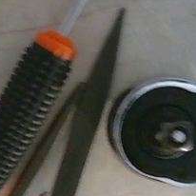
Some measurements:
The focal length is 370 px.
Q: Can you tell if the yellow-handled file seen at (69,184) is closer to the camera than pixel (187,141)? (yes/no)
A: no
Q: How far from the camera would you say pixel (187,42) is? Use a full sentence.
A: Relative to the camera, pixel (187,42) sits at a depth of 10.7 cm.
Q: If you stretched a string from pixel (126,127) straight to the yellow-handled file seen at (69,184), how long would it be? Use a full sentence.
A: Pixel (126,127) and the yellow-handled file seen at (69,184) are 2.9 cm apart.
